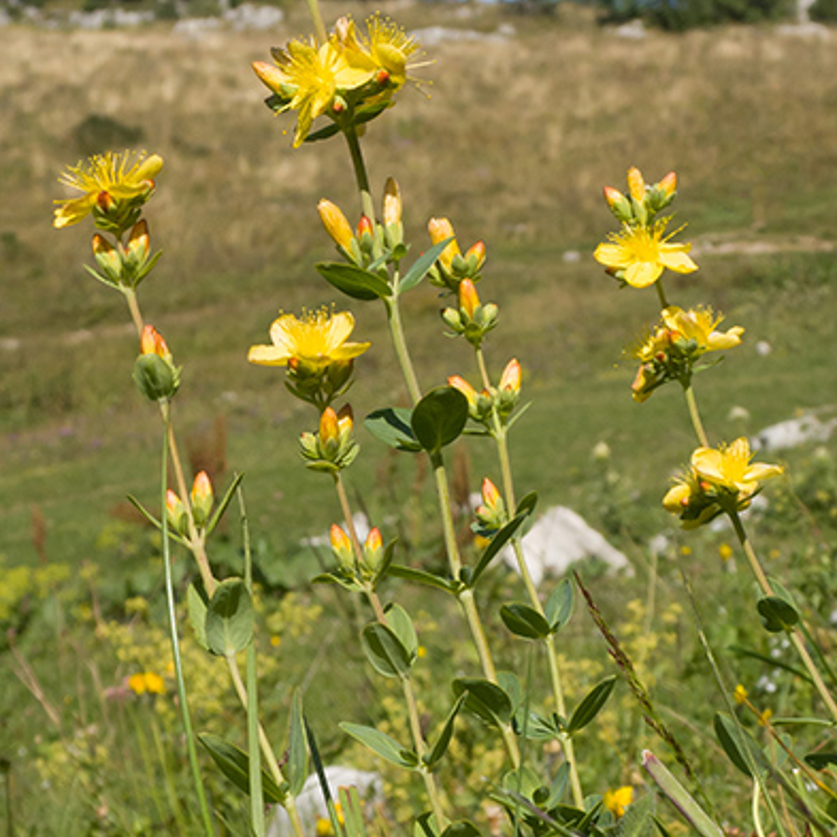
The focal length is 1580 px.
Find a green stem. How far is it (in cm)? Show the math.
Location: (533, 588)
Edge pixels: (478, 346), (580, 801)
Span in pixels = √((580 - 478)² + (801 - 346)²) = 466 px
Real span ≈ 9.1 cm
Distance = focal length × real span / span in pixels = 1580 × 9.1 / 466 = 30.9 cm
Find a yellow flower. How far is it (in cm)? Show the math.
Location: (339, 73)
Edge pixels: (269, 96), (416, 47)
Span in pixels = √((416 - 269)² + (96 - 47)²) = 155 px
Real span ≈ 2.9 cm
Distance = focal length × real span / span in pixels = 1580 × 2.9 / 155 = 29.6 cm
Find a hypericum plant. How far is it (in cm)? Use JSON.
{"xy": [429, 412], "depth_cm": 28.2}
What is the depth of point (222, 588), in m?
0.28
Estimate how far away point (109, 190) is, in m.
0.30
